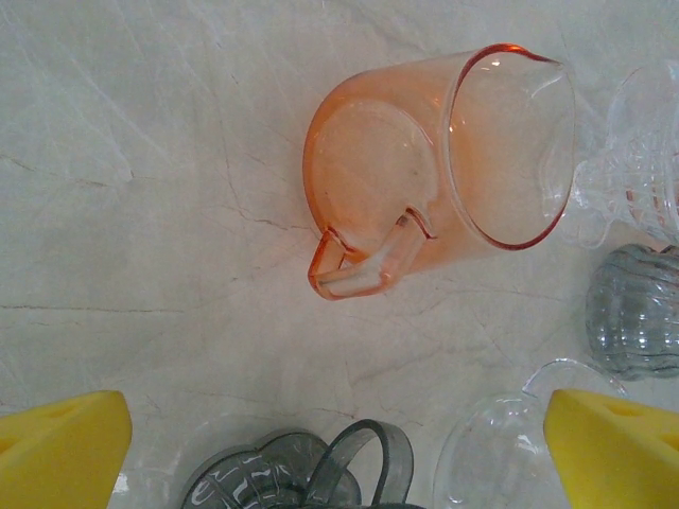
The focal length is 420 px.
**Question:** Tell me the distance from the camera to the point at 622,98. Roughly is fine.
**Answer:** 26cm

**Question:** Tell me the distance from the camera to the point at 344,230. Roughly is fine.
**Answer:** 18cm

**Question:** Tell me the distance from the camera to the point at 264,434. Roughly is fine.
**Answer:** 20cm

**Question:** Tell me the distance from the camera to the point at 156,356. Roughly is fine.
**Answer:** 17cm

